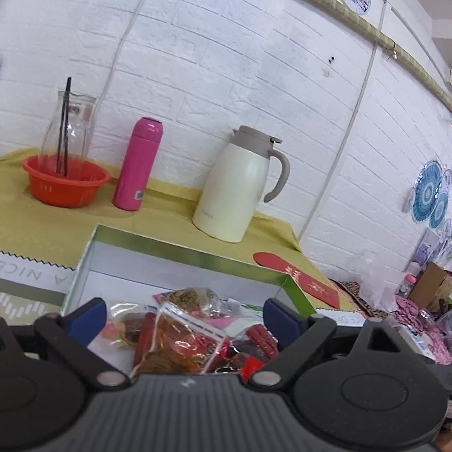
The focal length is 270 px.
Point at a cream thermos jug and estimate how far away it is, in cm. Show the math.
Position in the image: (239, 184)
Edge pixels: (214, 238), (271, 136)
Size in pixels = sqrt((271 - 214)^2 + (238 - 136)^2) = 117 px
Actual size ≈ 26.0 cm
Depth = focal length * actual size / size in pixels = 270 * 26.0 / 117 = 60.0 cm
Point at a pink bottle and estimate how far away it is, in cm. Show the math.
Position in the image: (137, 163)
Edge pixels: (123, 159), (152, 168)
Size in pixels = sqrt((152 - 123)^2 + (168 - 159)^2) = 30 px
Actual size ≈ 6.3 cm
Depth = focal length * actual size / size in pixels = 270 * 6.3 / 30 = 56.7 cm
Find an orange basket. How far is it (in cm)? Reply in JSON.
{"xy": [66, 183], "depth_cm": 40.5}
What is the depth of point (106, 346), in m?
0.226
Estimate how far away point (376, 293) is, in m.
0.739
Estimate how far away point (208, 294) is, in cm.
29.3
